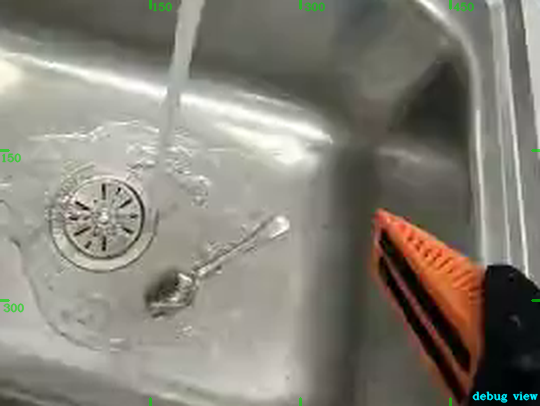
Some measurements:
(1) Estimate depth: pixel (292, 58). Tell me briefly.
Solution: Estimated at 50.9 cm.
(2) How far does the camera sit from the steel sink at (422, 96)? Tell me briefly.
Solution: About 46.1 cm from the camera.
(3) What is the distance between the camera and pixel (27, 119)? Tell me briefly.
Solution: Maybe 50.7 cm.
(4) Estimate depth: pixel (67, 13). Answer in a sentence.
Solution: It's 47.3 cm away.
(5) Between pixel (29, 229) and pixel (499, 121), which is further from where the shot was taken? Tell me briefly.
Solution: Looks like pixel (29, 229).
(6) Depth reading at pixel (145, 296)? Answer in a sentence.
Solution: I'd say 51.2 cm.
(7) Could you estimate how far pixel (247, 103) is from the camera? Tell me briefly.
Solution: 56.2 cm, roughly.
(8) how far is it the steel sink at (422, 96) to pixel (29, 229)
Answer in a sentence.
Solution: The distance is about 41.0 cm.
